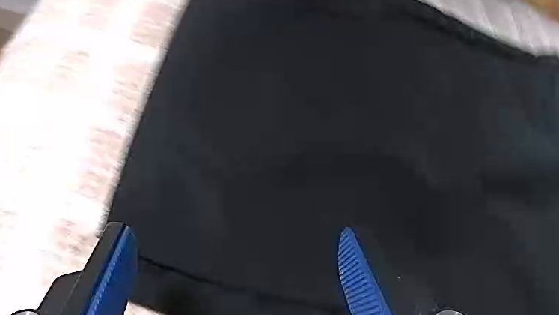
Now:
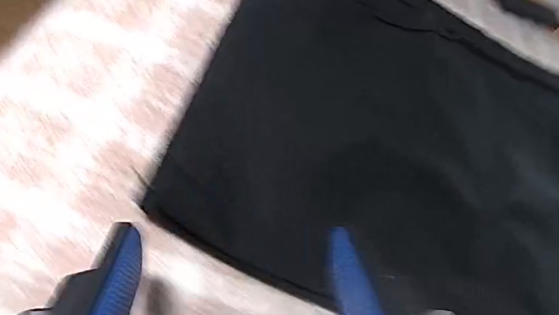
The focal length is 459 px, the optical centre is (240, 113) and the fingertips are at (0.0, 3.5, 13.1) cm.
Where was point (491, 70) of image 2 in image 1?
[453, 47]
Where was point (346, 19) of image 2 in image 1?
[292, 18]
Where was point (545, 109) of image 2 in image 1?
[517, 77]
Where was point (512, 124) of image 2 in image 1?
[482, 97]
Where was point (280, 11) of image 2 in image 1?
[223, 19]
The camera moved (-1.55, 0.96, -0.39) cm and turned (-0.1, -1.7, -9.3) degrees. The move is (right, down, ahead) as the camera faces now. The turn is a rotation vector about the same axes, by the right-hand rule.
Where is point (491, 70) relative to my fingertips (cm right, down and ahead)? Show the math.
Same point in image 1: (453, 47)
Lens distortion: too large to triangulate
Depth by eye ≈ 24.9 cm
Right of the camera ≈ 15.3 cm
Down from the camera ≈ -2.6 cm
From the fingertips = (right, down, depth) - fingertips = (15.3, -2.6, 24.9) - (0.0, 3.5, 13.1) = (15.3, -6.1, 11.8) cm
If I closed now, would that point be between the fingertips? no
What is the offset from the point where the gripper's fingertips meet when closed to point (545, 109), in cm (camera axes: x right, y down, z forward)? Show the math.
Same point in image 1: (517, 77)
Lens distortion: too large to triangulate
Depth by eye ≈ 25.6 cm
Right of the camera ≈ 20.3 cm
Down from the camera ≈ -0.3 cm
From the fingertips = (right, down, depth) - fingertips = (20.3, -0.3, 25.6) - (0.0, 3.5, 13.1) = (20.3, -3.8, 12.5) cm
If I closed now, would that point be between the fingertips? no
